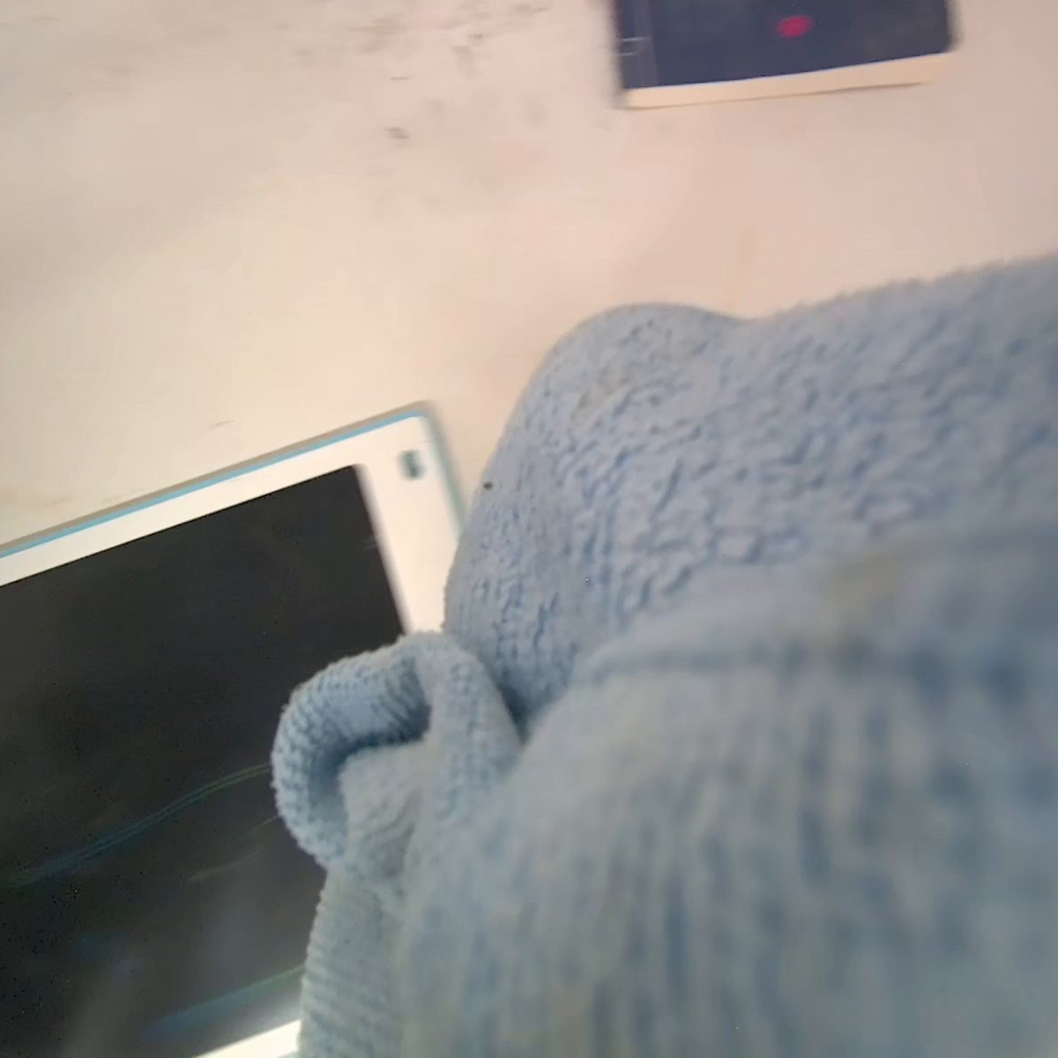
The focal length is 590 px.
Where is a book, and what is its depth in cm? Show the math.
Pixel: (696, 49)
Edges: (617, 53), (949, 53)
Size in the image = 949 - 617 = 332 px
Real size ≈ 13.5 cm
Distance from the camera = focal length · real size / size in the image = 590 · 13.5 / 332 = 24.0 cm
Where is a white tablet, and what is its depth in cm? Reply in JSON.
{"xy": [9, 868], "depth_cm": 20.8}
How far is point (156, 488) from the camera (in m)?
0.22
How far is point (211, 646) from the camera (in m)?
0.22
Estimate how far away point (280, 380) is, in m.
0.22
